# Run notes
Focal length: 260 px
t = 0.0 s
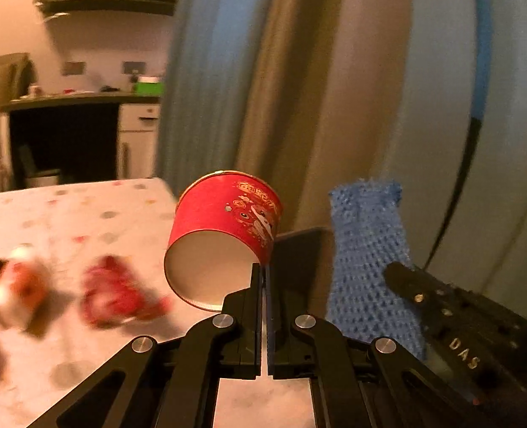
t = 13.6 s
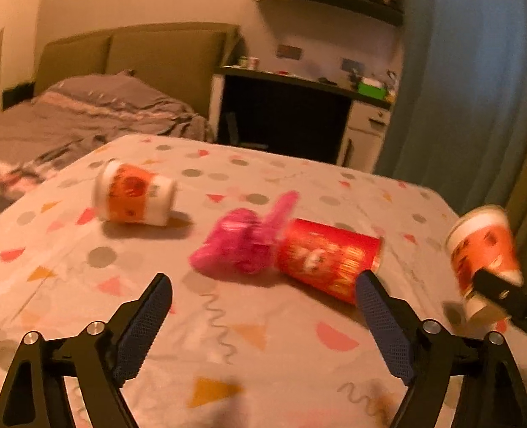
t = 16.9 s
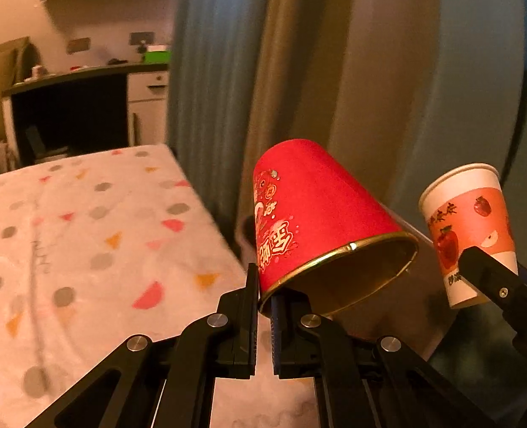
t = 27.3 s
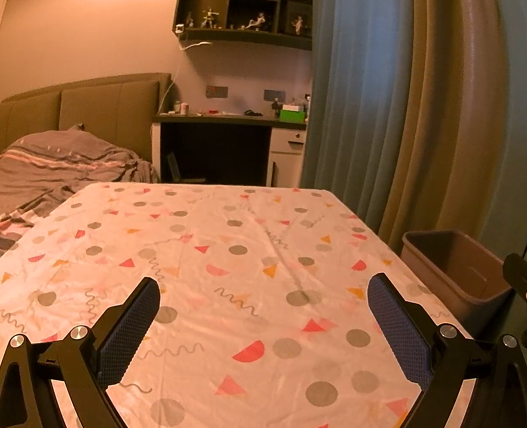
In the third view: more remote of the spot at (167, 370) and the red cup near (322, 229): The red cup near (322, 229)
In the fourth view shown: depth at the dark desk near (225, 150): 166.6 centimetres
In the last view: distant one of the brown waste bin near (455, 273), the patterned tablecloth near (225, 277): The brown waste bin
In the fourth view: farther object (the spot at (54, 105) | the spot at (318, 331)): The spot at (54, 105)
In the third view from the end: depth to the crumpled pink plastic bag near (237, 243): 21.1 centimetres
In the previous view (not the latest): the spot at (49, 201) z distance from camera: 30.3 centimetres
